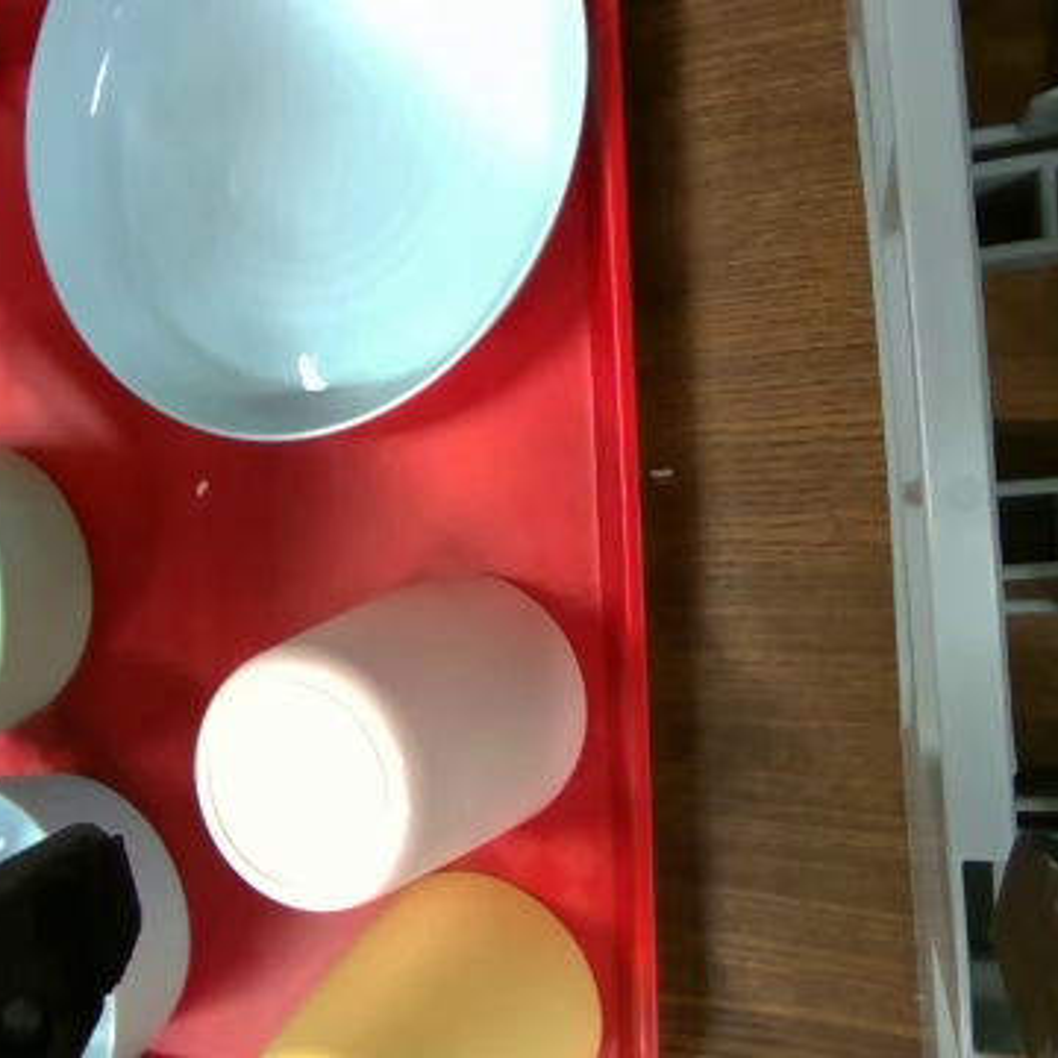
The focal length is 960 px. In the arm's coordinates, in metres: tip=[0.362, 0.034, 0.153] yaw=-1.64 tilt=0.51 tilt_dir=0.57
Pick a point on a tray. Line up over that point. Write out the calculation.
Tray: pixel (248, 533)
Spot straight below the gripper: (756, 644)
Gap right in the picture ≈ -0.159 m
Gap up in the picture ≈ 0.027 m
Picture right, in the arm's axes = (cos(yaw), sin(yaw)) = (cos(-1.64), sin(-1.64)) = (-0.069, -0.998)
Picture up, in the arm's axes = (-sin(yaw), cos(yaw)) = (0.998, -0.069)
Move = gap right × picture right + gap up × picture up = -0.159 × (-0.069, -0.998) + 0.027 × (0.998, -0.069) = (0.038, 0.157) m
Goal = tip + move = (0.362, 0.034) + (0.038, 0.157) = (0.400, 0.191) m
Length of the move = √(0.038² + 0.157²) = 0.162 m
Lined up already (within 0.02 m)? 0.162 ≥ 0.02, so no
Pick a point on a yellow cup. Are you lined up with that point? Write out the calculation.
Yellow cup: pixel (462, 983)
Spot straight below the gripper: (756, 644)
Gap right in the picture ≈ -0.066 m
Gap up in the picture ≈ -0.082 m
Picture right, in the arm's axes = (cos(yaw), sin(yaw)) = (cos(-1.64), sin(-1.64)) = (-0.069, -0.998)
Picture up, in the arm's axes = (-sin(yaw), cos(yaw)) = (0.998, -0.069)
Move = gap right × picture right + gap up × picture up = -0.066 × (-0.069, -0.998) + (-0.082) × (0.998, -0.069) = (-0.077, 0.072) m
Goal = tip + move = (0.362, 0.034) + (-0.077, 0.072) = (0.285, 0.106) m
Length of the move = √((-0.077)² + 0.072²) = 0.105 m
Lined up (within 0.02 m)? 0.105 ≥ 0.02, so no
